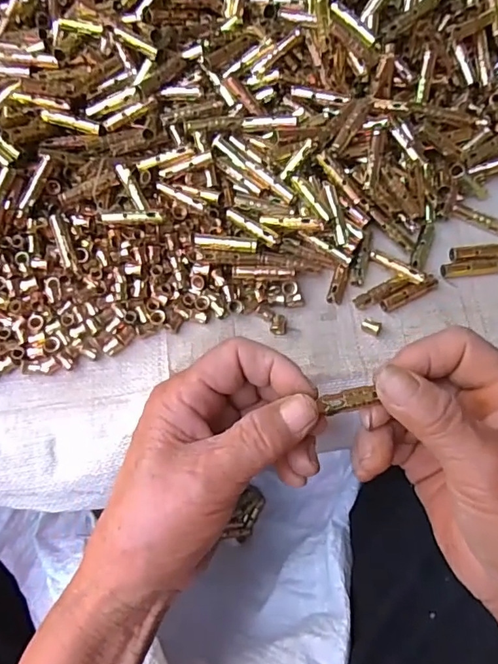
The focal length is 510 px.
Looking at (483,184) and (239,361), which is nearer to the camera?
(239,361)

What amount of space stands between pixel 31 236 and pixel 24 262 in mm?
18

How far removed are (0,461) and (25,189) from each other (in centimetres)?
17.4

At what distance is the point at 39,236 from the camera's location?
32.5 centimetres

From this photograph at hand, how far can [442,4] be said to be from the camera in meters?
0.326

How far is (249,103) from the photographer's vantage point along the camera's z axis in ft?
1.107

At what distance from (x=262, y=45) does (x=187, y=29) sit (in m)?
0.058

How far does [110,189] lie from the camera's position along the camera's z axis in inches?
13.17

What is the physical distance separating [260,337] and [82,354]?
112 millimetres

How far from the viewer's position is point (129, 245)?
1.061 ft

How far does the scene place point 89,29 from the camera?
350mm

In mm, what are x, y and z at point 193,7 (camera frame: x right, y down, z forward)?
(-40, -235, 359)

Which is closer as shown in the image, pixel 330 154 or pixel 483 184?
pixel 330 154

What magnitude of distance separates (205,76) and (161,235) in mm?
116

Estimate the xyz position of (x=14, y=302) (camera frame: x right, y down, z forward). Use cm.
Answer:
(-14.7, -1.8, 31.3)

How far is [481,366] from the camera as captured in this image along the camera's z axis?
0.226 meters

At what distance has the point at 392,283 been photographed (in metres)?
0.324

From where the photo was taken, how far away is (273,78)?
0.333m

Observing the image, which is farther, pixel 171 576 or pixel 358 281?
pixel 358 281

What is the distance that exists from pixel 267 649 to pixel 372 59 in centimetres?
42.2

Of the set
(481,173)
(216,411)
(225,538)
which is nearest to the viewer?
(216,411)

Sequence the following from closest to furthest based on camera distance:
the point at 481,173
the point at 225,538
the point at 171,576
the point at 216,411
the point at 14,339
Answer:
the point at 171,576 → the point at 216,411 → the point at 14,339 → the point at 481,173 → the point at 225,538

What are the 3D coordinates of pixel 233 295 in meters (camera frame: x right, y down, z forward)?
(-0.010, -0.024, 0.323)
